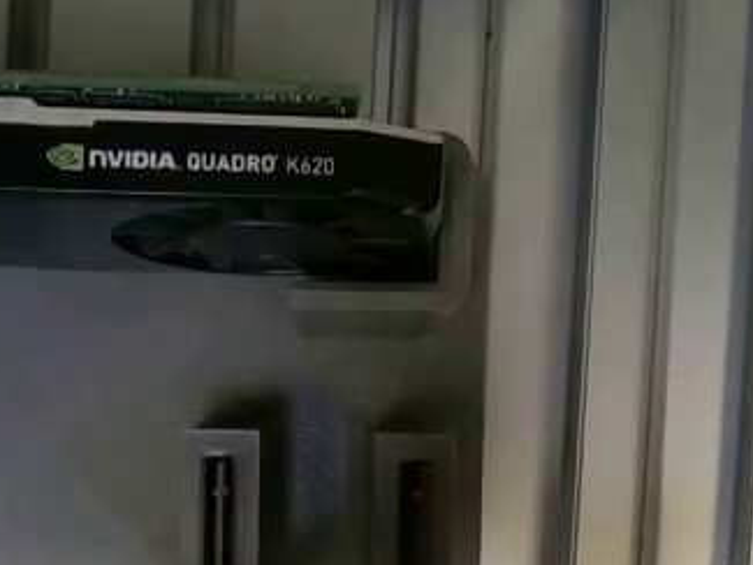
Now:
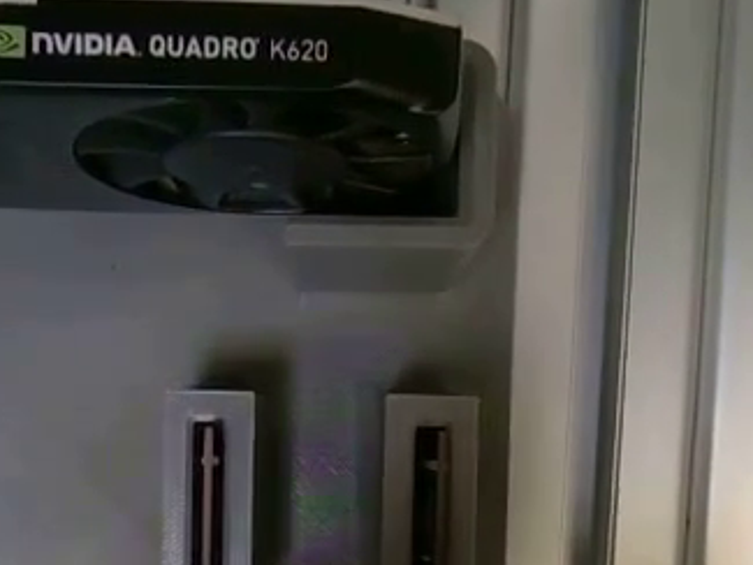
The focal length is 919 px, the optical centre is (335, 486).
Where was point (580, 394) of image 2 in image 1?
[545, 427]
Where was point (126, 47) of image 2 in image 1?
[167, 162]
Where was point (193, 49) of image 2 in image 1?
[223, 164]
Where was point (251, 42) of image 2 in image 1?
[270, 159]
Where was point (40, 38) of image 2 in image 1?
[96, 154]
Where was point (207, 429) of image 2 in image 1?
[219, 464]
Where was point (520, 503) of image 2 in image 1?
[492, 524]
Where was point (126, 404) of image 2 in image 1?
[140, 436]
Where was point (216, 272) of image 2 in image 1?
[221, 319]
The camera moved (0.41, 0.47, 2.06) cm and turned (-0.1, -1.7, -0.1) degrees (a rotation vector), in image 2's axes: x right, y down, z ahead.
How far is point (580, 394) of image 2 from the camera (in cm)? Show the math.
Match in image 1: (545, 427)
Lens distortion: small
Corrected for the turn = (545, 427) rotated by (0.1, 1.7, 0.1) degrees = (574, 425)
Disparity in y = 425 - 394 = 31 px
Pixels from centre = 425 - 486 = -61 px
Depth = (focal length · move down - pixels from centre · move ahead) / disparity = (919 · 0.47 - (-61) · 2.06) / 31 = (431.93 - (-125.66)) / 31 = 557.59 / 31 = 18.0 cm
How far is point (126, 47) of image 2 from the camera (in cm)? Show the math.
Match in image 1: (167, 162)
Lens distortion: small
Corrected for the turn = (167, 162) rotated by (0.1, 1.7, 0.1) degrees = (196, 162)
Disparity in y = 162 - 47 = 115 px
Pixels from centre = 162 - 486 = -324 px
Depth = (focal length · move down - pixels from centre · move ahead) / disparity = (919 · 0.47 - (-324) · 2.06) / 115 = (431.93 - (-667.44)) / 115 = 1099.37 / 115 = 9.6 cm
